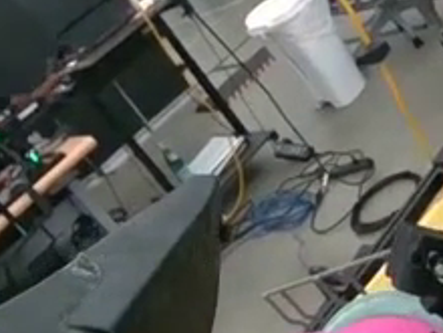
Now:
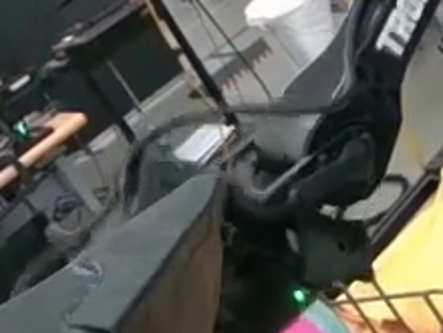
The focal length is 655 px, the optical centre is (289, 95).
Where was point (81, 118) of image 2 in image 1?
[91, 141]
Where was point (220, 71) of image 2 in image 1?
[225, 83]
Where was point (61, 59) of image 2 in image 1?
[67, 84]
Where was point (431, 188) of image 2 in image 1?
[441, 181]
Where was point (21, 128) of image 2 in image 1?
[33, 155]
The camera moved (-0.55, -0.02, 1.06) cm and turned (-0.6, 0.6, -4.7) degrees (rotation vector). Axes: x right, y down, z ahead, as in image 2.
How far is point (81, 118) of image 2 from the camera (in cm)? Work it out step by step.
Same point in image 1: (91, 141)
Lens distortion: small
Without the rotation = (91, 141) rotated by (0.6, -0.6, 4.7) degrees = (81, 118)
Parallax in x = 81 - 81 = 0 px, too small to triangulate
Depth by eye ≈ 266.4 cm
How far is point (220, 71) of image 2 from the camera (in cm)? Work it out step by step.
Same point in image 1: (225, 83)
Lens distortion: small
Without the rotation = (225, 83) rotated by (0.6, -0.6, 4.7) degrees = (220, 71)
Parallax in x = 220 - 220 = 0 px, too small to triangulate
Depth by eye ≈ 375.2 cm
